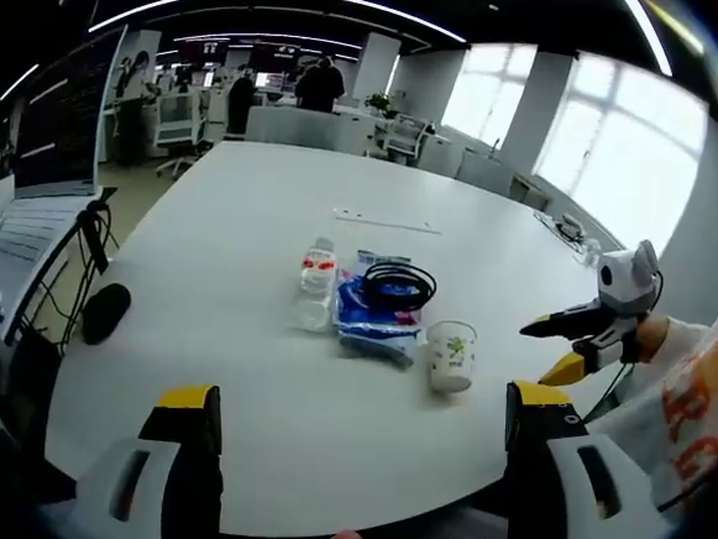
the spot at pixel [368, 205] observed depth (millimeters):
683
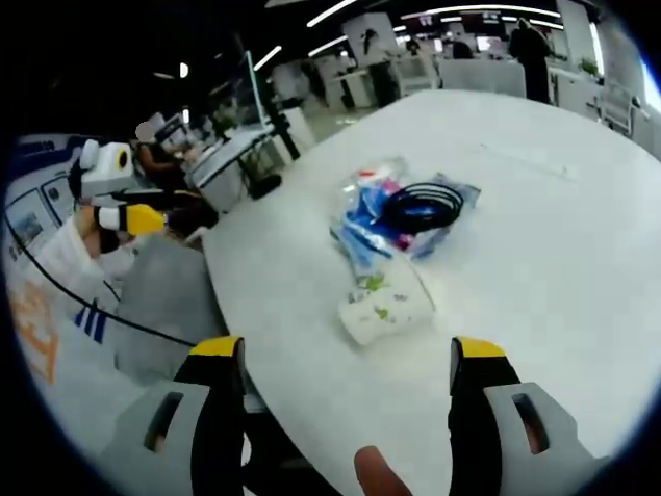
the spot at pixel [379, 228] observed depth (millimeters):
296
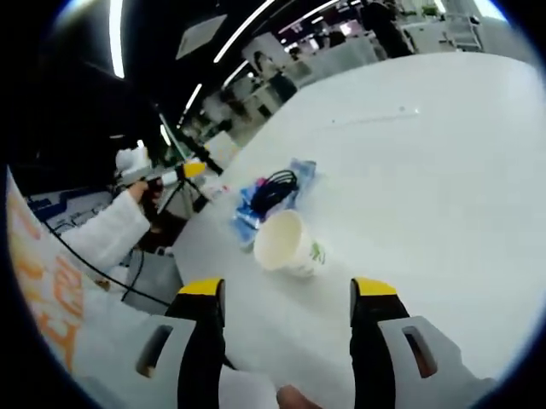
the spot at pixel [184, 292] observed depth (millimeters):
82
